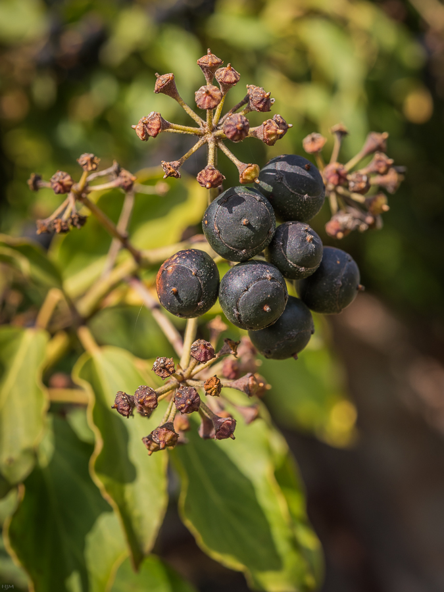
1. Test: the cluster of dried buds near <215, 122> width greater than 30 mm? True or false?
false
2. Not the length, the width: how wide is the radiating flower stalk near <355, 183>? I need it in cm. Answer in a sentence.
Side to side, the width of the radiating flower stalk near <355, 183> is about 1.1 cm.
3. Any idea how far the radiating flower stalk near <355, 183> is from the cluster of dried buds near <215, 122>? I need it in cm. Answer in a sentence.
Going straight from the radiating flower stalk near <355, 183> to the cluster of dried buds near <215, 122> covers 2.6 cm.
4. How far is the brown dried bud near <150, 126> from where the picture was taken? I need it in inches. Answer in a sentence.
The brown dried bud near <150, 126> has a depth from the camera of 3.1 in.
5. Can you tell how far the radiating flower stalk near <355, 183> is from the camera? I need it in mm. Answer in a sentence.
Relative to the camera, the radiating flower stalk near <355, 183> sits at a depth of 96 mm.
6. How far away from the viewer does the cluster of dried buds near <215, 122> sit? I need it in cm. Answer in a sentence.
The distance between the lens and the cluster of dried buds near <215, 122> is 7.8 cm.
